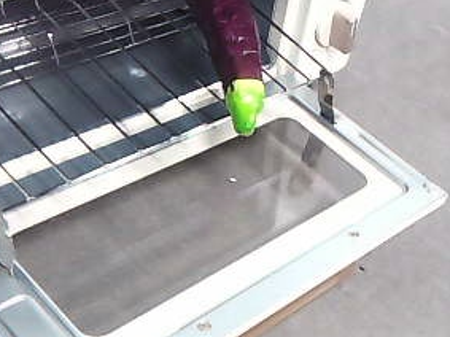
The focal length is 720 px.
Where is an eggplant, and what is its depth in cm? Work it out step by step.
Location: (221, 27)
Edges: (207, 41), (254, 22)
Span in pixels = sqrt((254 - 207)^2 + (41 - 22)^2) = 51 px
Real span: about 3.3 cm
Depth = focal length * real span / span in pixels = 720 * 3.3 / 51 = 46.6 cm
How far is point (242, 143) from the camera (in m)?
0.559
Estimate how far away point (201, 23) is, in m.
0.477
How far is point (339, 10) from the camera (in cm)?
53.1
